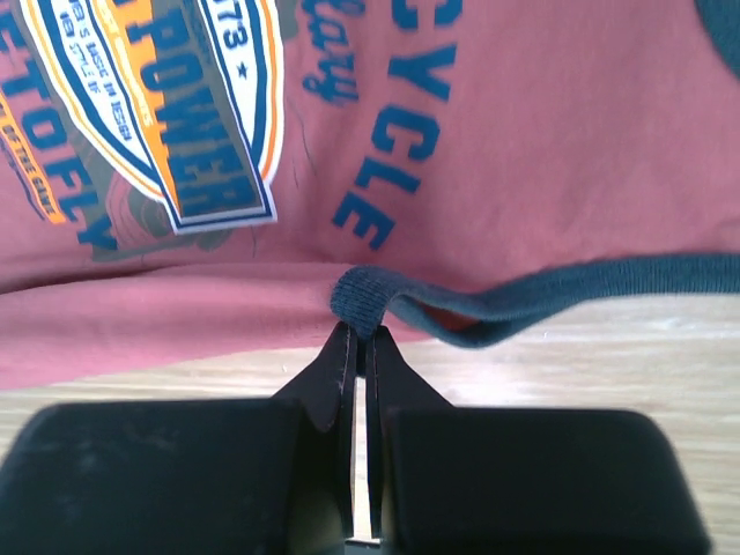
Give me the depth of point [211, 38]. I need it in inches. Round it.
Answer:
Looks like 7 inches.
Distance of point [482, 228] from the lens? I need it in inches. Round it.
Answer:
7 inches or so.
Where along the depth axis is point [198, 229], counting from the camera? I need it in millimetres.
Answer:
That's 231 millimetres.
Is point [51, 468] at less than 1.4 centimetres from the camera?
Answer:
nope
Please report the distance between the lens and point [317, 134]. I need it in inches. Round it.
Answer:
Its depth is about 8 inches.
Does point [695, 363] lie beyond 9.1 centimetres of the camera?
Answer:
yep
